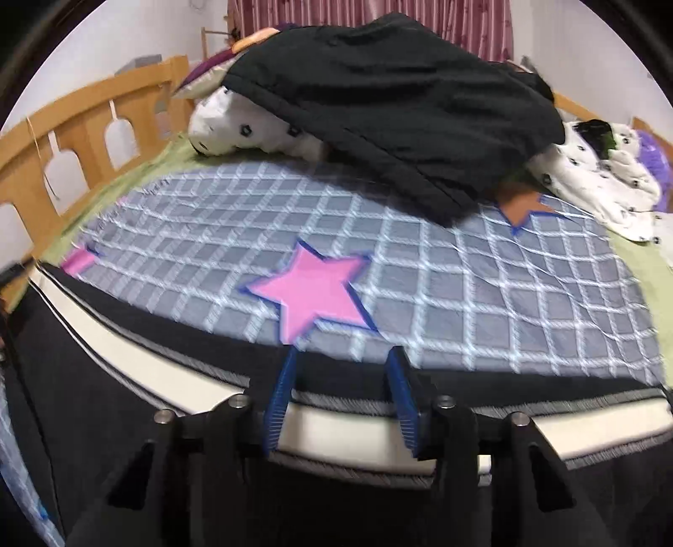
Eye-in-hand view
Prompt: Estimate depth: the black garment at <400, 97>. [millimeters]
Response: That's 255 millimeters.

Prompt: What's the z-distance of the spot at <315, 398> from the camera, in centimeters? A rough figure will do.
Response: The depth is 14 centimeters.

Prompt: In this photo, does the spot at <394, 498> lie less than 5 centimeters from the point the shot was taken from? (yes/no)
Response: No.

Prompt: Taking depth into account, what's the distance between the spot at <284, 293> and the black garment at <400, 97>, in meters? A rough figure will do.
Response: Best guess: 0.27 meters.

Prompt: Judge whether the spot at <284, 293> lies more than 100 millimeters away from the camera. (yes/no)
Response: Yes.

